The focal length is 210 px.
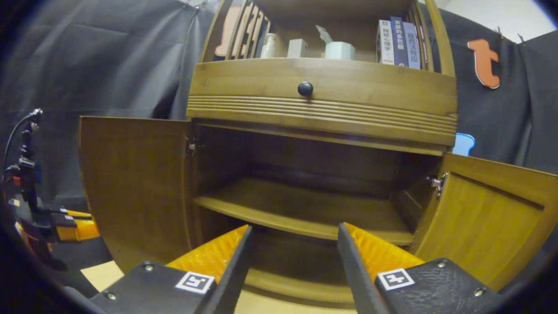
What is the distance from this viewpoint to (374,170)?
0.677m

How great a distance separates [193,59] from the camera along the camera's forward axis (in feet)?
2.839

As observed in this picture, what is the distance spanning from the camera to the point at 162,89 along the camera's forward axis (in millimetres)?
831

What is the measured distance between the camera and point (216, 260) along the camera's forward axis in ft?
0.320

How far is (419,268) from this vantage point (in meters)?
0.063

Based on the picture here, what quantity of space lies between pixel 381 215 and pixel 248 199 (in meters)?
0.378

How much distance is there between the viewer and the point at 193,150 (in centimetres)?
46.2

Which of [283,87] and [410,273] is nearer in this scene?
[410,273]

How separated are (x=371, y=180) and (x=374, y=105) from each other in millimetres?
468

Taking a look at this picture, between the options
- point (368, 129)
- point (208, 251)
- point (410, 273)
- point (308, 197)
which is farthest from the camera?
point (308, 197)

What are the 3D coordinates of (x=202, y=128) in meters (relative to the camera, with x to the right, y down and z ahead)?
(-0.199, -0.080, 0.487)

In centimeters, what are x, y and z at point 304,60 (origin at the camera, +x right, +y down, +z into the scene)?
(4.5, -20.4, 33.3)

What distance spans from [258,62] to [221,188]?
0.425 meters

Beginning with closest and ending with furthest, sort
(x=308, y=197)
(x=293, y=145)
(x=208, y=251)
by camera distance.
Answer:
(x=208, y=251), (x=308, y=197), (x=293, y=145)

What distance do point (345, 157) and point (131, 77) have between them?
1014 mm

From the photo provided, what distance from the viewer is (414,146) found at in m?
0.291

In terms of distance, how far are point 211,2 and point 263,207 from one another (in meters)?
1.254

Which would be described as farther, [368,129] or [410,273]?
[368,129]

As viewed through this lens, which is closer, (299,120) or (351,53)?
(299,120)

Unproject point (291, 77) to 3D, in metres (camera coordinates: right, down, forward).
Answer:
(0.021, -0.169, 0.344)

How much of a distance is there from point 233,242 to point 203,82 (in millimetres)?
413

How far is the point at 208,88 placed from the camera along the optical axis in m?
0.405

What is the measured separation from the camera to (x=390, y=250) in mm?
96
